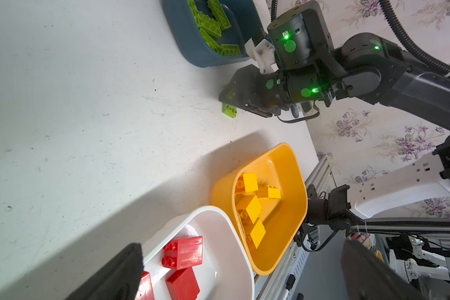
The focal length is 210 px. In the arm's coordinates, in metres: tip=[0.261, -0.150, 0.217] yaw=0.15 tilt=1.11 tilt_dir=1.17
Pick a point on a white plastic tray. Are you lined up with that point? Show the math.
White plastic tray: at (224, 272)
Going straight down, the gripper lands at: (101, 241)
Gap right in the image ~ 0.174 m
Gap up in the image ~ -0.047 m
Image right, in the arm's axes = (cos(yaw), sin(yaw)) = (cos(0.15), sin(0.15)) = (0.989, 0.149)
Image up, in the arm's axes = (-sin(yaw), cos(yaw)) = (-0.149, 0.989)
Move = gap right * image right + gap up * image up = 0.174 * (0.989, 0.149) + (-0.047) * (-0.149, 0.989) = (0.179, -0.021) m
Goal = tip + move = (0.261, -0.150) + (0.179, -0.021) = (0.440, -0.171) m
Distance to move = sqrt(0.179**2 + (-0.021)**2) = 0.180 m
Lined up (within 0.02 m)? 0.180 >= 0.02, so no
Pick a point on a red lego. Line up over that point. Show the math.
Red lego: at (184, 250)
Going straight down, the gripper lands at: (101, 241)
Gap right in the image ~ 0.087 m
Gap up in the image ~ -0.013 m
Image right, in the arm's axes = (cos(yaw), sin(yaw)) = (cos(0.15), sin(0.15)) = (0.989, 0.149)
Image up, in the arm's axes = (-sin(yaw), cos(yaw)) = (-0.149, 0.989)
Move = gap right * image right + gap up * image up = 0.087 * (0.989, 0.149) + (-0.013) * (-0.149, 0.989) = (0.088, 0.000) m
Goal = tip + move = (0.261, -0.150) + (0.088, 0.000) = (0.349, -0.150) m
Distance to move = sqrt(0.088**2 + 0.000**2) = 0.088 m
Already lined up (within 0.02 m)? 0.088 >= 0.02, so no
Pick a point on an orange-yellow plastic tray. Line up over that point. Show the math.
Orange-yellow plastic tray: at (275, 167)
Going straight down, the gripper lands at: (101, 241)
Gap right in the image ~ 0.339 m
Gap up in the image ~ 0.139 m
Image right, in the arm's axes = (cos(yaw), sin(yaw)) = (cos(0.15), sin(0.15)) = (0.989, 0.149)
Image up, in the arm's axes = (-sin(yaw), cos(yaw)) = (-0.149, 0.989)
Move = gap right * image right + gap up * image up = 0.339 * (0.989, 0.149) + 0.139 * (-0.149, 0.989) = (0.315, 0.188) m
Goal = tip + move = (0.261, -0.150) + (0.315, 0.188) = (0.576, 0.038) m
Distance to move = sqrt(0.315**2 + 0.188**2) = 0.367 m
Already lined up (within 0.02 m)? 0.367 >= 0.02, so no
